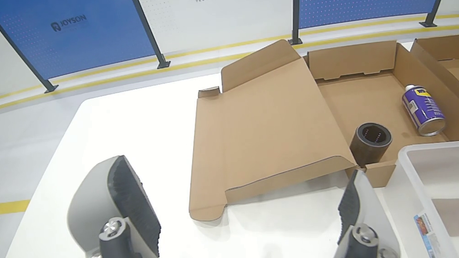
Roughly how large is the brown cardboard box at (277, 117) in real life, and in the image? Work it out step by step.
Physical size ≈ 26.7 cm
Endpoints: (193, 150), (324, 100)
Size in the image = √((324 - 193)² + (150 - 100)²) = 140 px
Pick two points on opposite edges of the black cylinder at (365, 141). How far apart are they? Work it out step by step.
Physical size ≈ 4.8 cm
Endpoints: (354, 135), (383, 153)
Size in the image = √((383 - 354)² + (153 - 135)²) = 34 px
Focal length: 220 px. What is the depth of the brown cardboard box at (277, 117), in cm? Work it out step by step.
Distance from the camera = focal length · physical size / size in the image = 220 · 26.7 / 140 = 42.0 cm
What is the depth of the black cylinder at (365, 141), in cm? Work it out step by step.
Distance from the camera = focal length · physical size / size in the image = 220 · 4.8 / 34 = 31.1 cm
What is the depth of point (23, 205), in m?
1.462
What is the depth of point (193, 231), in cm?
34.6
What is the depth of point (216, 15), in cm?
211.4
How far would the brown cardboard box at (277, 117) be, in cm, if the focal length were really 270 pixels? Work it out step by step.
Distance from the camera = focal length · physical size / size in the image = 270 · 26.7 / 140 = 51.5 cm
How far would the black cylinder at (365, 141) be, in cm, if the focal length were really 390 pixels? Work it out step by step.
Distance from the camera = focal length · physical size / size in the image = 390 · 4.8 / 34 = 55.1 cm
